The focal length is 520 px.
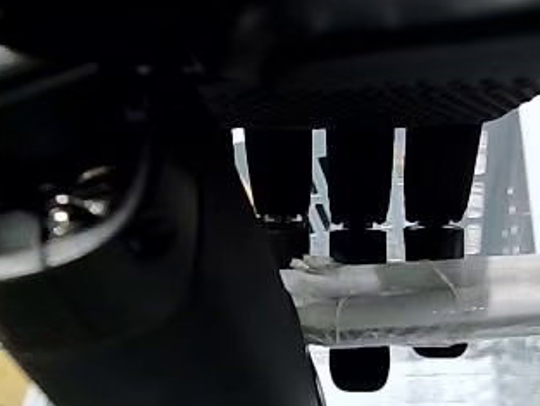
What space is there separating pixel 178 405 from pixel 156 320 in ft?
0.045

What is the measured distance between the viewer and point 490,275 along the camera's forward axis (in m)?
0.085

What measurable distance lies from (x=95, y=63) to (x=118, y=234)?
1.7cm

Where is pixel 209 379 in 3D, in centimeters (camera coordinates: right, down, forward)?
(-0.7, 2.1, 6.1)

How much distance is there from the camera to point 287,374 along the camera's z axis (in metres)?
0.069

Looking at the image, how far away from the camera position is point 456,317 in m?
0.083

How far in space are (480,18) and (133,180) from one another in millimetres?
36

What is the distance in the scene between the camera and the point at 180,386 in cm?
6.0

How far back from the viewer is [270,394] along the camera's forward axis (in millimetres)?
67

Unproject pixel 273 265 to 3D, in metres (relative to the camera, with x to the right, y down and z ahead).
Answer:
(0.000, 0.008, 0.069)

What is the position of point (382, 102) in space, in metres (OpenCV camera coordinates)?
(0.015, -0.013, 0.069)

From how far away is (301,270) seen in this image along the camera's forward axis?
0.091 metres

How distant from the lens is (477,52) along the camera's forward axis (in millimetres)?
54

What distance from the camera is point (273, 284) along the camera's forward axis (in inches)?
2.65

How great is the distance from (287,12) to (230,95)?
0.046ft

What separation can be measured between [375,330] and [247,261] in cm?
3.2

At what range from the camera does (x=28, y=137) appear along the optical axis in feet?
0.190
